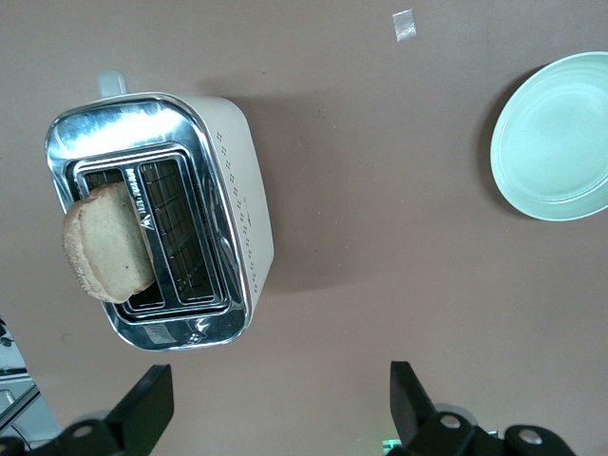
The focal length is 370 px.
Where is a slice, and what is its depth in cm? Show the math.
Pixel: (104, 246)
Opposite edges: (88, 198), (123, 301)
Apparent size = √((123 − 88)² + (301 − 198)²) = 109 px
True size ≈ 9.6 cm
Distance from the camera = focal length × true size ÷ apparent size = 370 × 9.6 ÷ 109 = 32.6 cm
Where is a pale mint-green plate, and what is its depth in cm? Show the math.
Pixel: (549, 140)
Opposite edges: (549, 65), (549, 219)
Apparent size = 219 − 65 = 154 px
True size ≈ 19.1 cm
Distance from the camera = focal length × true size ÷ apparent size = 370 × 19.1 ÷ 154 = 45.9 cm
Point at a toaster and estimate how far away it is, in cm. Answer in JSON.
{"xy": [182, 152], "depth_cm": 31.1}
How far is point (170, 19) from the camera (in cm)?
44.5
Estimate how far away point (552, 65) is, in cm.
41.9
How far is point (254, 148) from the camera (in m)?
0.49
